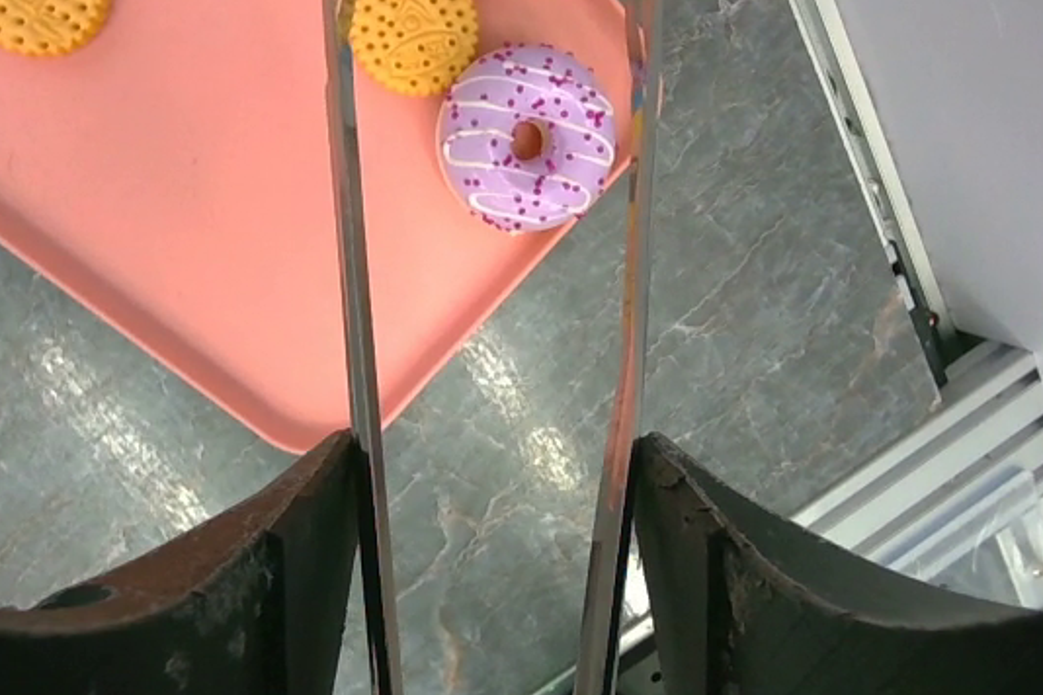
<question>For my lab report, what is the width of the purple donut?</question>
<answer>6.5cm</answer>
<question>Find the distance between the tray and the camera.</question>
<answer>27.9cm</answer>
<question>How far is the purple donut seen at column 524, row 133 away from the tray seen at column 147, row 166?</question>
<answer>14.1cm</answer>
